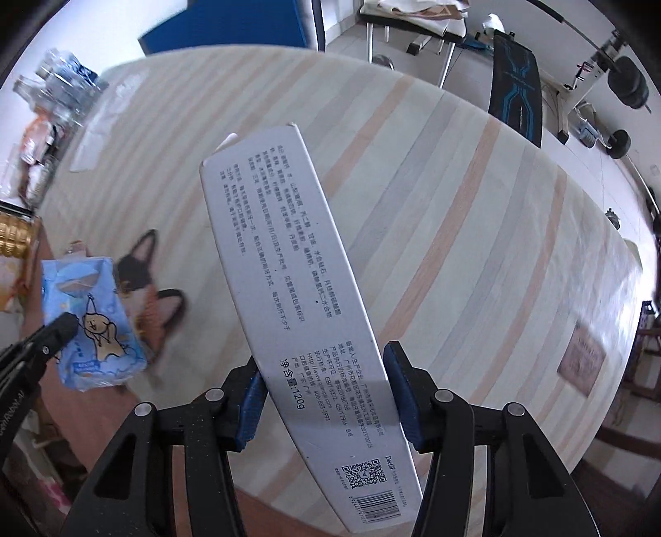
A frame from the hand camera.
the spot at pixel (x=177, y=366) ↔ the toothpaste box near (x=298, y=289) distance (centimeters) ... 14.5
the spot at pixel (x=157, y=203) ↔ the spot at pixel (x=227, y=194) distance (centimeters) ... 15.8
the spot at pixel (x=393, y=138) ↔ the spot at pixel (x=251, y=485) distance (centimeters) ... 28.5
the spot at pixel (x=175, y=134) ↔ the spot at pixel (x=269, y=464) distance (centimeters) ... 31.1
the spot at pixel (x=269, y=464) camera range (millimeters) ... 147
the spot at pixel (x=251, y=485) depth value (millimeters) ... 147
